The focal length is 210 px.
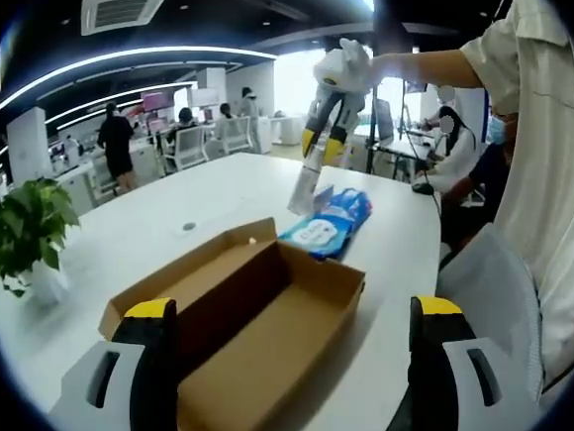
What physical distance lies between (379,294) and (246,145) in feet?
11.108

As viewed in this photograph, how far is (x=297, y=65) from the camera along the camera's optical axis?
4436 mm

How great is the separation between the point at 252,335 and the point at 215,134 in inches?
129.85

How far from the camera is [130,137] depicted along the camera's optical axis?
6.630 ft

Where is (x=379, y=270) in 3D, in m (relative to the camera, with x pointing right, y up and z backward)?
(0.183, -0.111, -0.376)

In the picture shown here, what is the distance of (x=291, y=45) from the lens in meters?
3.925

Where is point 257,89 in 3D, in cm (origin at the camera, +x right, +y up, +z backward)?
(-86.3, 357.7, -516.3)

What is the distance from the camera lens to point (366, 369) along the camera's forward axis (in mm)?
211

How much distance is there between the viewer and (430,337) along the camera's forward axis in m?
0.061

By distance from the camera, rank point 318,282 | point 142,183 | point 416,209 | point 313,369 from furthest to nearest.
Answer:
point 142,183
point 416,209
point 318,282
point 313,369

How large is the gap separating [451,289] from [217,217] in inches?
23.93

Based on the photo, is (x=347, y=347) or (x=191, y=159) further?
(x=191, y=159)

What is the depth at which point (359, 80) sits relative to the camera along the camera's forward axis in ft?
0.781

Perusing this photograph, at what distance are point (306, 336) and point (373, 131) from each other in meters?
1.088

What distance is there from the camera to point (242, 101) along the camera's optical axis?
322.6 centimetres

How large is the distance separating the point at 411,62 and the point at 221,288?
488 mm

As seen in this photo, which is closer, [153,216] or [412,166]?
[153,216]

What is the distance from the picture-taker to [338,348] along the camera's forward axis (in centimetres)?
24.8

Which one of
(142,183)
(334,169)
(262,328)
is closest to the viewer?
(262,328)

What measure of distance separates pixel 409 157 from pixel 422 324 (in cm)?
95.2

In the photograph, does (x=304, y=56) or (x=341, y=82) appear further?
(x=304, y=56)

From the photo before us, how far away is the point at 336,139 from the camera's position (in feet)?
1.004

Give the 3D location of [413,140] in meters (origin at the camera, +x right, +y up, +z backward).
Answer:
(1.177, 0.696, -1.604)
